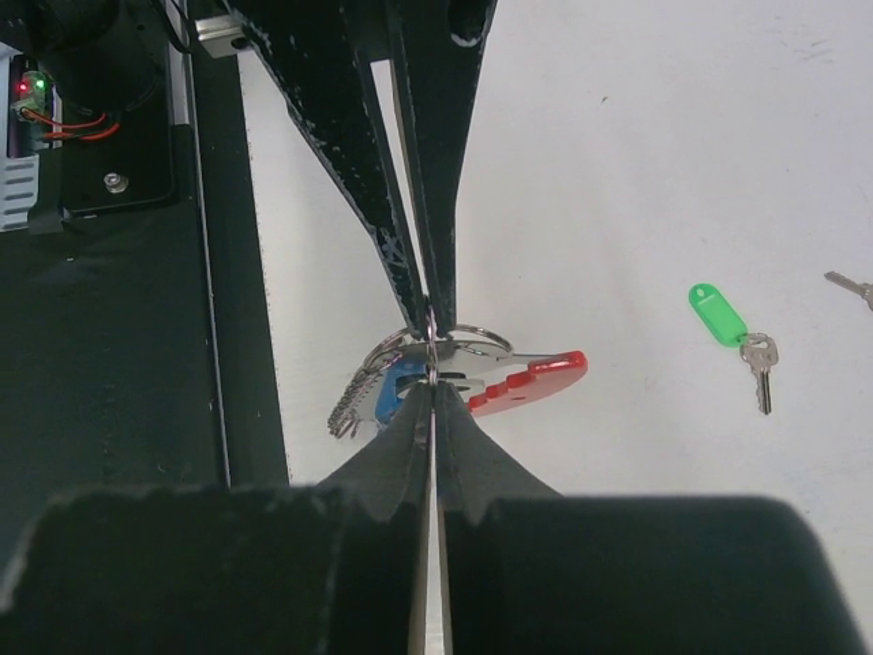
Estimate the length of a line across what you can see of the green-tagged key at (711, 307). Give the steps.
Physical size ≈ 4.9 cm
Endpoints: (694, 286), (741, 344)
Size in pixels = √((741 − 694)² + (344 − 286)²) = 75 px
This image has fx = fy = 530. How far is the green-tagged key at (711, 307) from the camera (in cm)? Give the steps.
Distance = focal length × physical size ÷ size in pixels = 530 × 4.9 ÷ 75 = 34.6 cm
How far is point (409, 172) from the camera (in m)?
0.115
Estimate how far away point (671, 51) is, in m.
0.432
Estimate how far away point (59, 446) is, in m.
0.296
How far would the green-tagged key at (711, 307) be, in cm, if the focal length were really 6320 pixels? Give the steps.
Distance = focal length × physical size ÷ size in pixels = 6320 × 4.9 ÷ 75 = 412.9 cm
